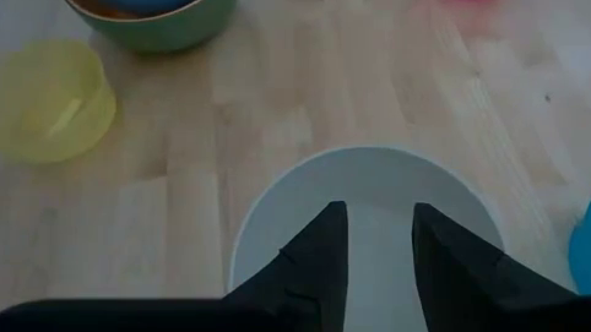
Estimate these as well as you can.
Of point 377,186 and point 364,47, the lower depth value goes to point 377,186.
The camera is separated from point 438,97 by 369 mm.
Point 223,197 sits 344 mm from the camera.
